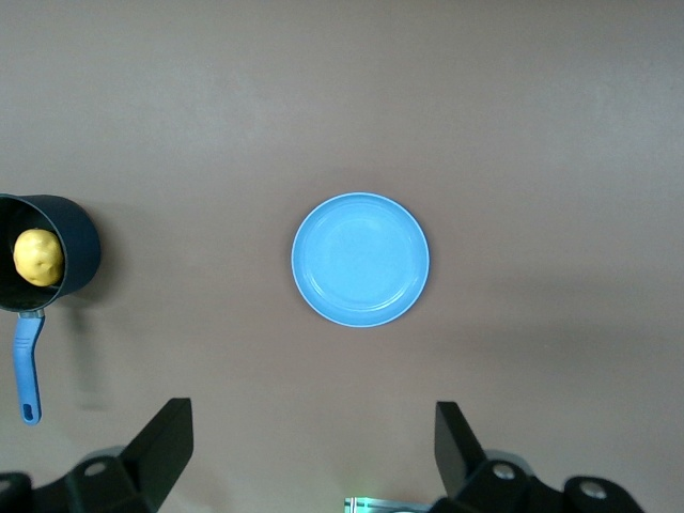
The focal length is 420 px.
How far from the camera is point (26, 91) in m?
0.614

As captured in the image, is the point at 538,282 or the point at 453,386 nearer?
the point at 538,282

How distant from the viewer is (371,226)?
0.607m

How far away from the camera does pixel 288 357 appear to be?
2.189 ft

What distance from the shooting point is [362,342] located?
2.133ft

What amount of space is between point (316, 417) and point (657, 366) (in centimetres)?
53.2

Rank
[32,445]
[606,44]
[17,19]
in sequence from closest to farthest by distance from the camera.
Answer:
[606,44] < [17,19] < [32,445]

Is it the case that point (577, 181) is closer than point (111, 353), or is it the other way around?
point (577, 181)

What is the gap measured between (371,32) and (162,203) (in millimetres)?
393

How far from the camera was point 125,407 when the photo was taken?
2.342 ft

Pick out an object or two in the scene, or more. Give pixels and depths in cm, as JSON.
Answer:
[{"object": "potato", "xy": [39, 258], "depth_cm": 60.5}]

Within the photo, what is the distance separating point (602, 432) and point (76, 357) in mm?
874

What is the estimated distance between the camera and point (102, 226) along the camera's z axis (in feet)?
2.128

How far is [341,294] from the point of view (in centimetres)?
63.2

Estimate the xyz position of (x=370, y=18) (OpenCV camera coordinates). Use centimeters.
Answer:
(3.4, -32.3, 55.4)

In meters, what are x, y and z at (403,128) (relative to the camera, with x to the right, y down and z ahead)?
(0.082, -0.182, 0.579)

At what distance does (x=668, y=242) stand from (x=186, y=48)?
0.736 meters

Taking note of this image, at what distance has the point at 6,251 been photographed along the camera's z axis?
0.654 metres
